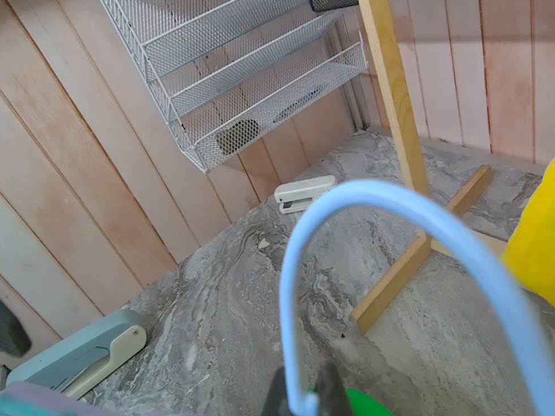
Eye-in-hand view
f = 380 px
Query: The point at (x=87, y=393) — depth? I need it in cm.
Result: The camera is 50.8 centimetres from the point at (x=87, y=393).
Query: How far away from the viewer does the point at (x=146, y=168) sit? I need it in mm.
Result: 631 millimetres, roughly.
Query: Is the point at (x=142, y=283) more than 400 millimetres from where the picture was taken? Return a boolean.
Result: true
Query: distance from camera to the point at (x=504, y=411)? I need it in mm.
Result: Around 303 millimetres.
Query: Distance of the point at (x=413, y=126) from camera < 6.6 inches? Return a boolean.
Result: false
